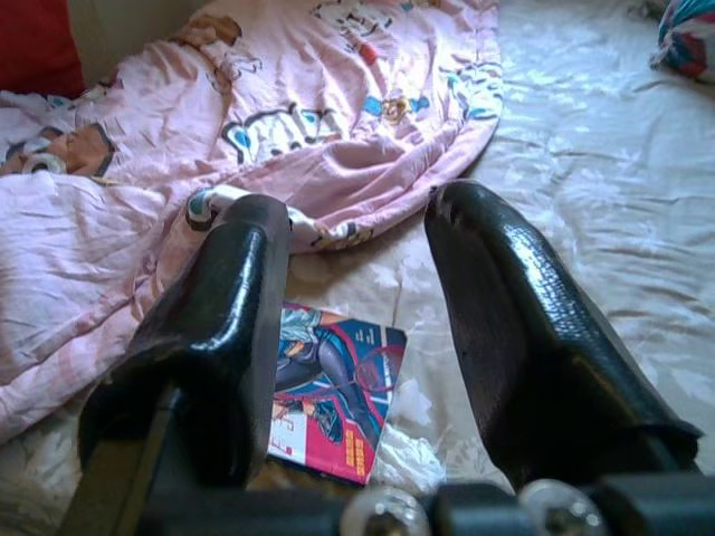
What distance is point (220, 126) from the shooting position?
0.67 metres

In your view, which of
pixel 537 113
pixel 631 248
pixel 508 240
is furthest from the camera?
pixel 537 113

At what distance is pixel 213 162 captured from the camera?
591mm

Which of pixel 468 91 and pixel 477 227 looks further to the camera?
pixel 468 91

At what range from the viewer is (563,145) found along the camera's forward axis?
0.69 meters

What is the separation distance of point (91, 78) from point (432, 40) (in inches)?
27.33

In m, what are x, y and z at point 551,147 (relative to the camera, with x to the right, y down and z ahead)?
(0.296, -0.177, 0.681)

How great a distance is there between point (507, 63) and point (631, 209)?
428 millimetres

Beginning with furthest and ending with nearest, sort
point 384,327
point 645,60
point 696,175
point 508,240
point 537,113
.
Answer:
point 645,60 > point 537,113 > point 696,175 > point 384,327 > point 508,240

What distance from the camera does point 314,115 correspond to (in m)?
0.69

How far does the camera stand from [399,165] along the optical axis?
0.58 metres

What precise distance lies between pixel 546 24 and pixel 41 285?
108.4 centimetres

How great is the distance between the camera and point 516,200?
0.59m

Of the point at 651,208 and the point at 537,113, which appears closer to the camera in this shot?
the point at 651,208

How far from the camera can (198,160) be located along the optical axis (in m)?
0.59

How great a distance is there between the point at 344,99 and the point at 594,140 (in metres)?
0.40

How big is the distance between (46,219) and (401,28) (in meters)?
0.78

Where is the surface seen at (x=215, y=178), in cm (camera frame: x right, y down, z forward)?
(-16.8, -10.2, 53.3)

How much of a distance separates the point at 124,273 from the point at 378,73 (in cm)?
54.7

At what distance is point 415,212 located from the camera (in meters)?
0.55

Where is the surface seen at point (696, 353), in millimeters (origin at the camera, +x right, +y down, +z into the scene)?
(335, 88, 441)

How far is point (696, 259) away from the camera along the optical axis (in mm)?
527

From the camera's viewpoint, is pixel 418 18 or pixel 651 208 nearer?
pixel 651 208
